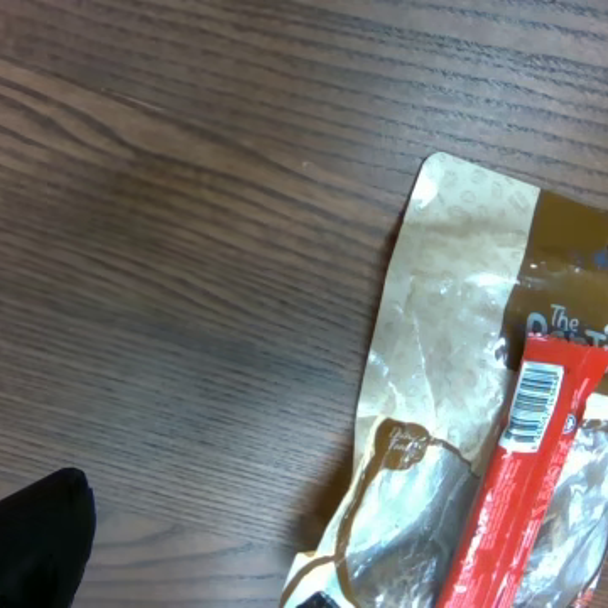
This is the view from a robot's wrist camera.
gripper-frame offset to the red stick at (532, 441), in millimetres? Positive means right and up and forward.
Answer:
57, -57, 83
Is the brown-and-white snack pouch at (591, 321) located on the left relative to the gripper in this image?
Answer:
Nope.
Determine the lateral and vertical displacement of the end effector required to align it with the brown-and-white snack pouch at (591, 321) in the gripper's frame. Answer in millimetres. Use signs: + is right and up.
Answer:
79, -20
